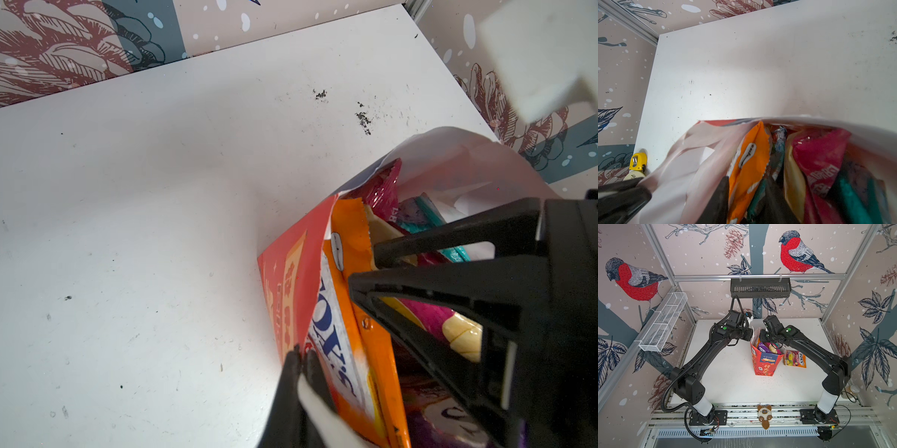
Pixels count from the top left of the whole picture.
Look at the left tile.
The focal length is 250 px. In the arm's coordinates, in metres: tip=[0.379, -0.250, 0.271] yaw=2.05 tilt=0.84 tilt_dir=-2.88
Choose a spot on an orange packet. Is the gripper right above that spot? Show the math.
Orange packet: at (347, 310)
Going straight down, the gripper lands at: (250, 330)
Gap right in the picture ≈ 0.038 m
Gap up in the picture ≈ 0.019 m
Picture right, in the arm's axes = (cos(yaw), sin(yaw)) = (cos(2.05), sin(2.05)) = (-0.461, 0.887)
Picture up, in the arm's axes = (-sin(yaw), cos(yaw)) = (-0.887, -0.461)
Move = gap right × picture right + gap up × picture up = 0.038 × (-0.461, 0.887) + 0.019 × (-0.887, -0.461) = (-0.034, 0.025) m
Target = tip + move = (0.379, -0.250) + (-0.034, 0.025) = (0.345, -0.225) m
Distance to move = √((-0.034)² + 0.025²) = 0.042 m
Lined up (within 0.02 m)? 0.042 ≥ 0.02, so no
